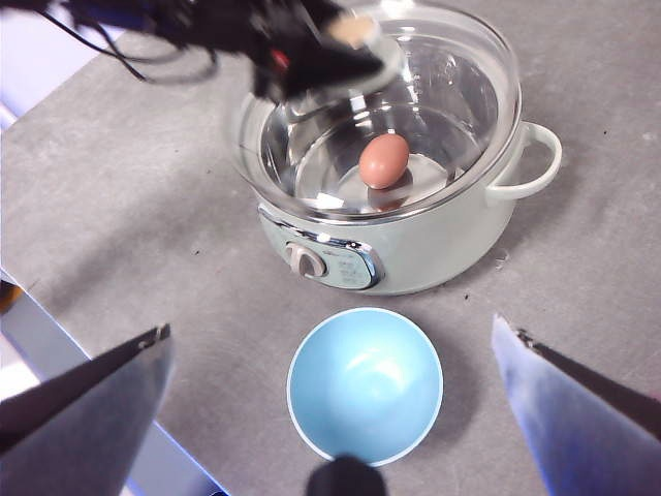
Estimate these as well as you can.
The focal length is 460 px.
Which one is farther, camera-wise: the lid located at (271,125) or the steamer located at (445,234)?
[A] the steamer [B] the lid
B
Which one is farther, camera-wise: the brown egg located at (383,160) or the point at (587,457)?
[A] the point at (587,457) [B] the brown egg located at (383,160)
B
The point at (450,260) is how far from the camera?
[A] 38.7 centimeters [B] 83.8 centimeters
A
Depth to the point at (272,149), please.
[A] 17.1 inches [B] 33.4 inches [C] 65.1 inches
A
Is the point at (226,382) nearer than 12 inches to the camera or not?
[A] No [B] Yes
A
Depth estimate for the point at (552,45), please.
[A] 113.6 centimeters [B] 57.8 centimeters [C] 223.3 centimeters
B
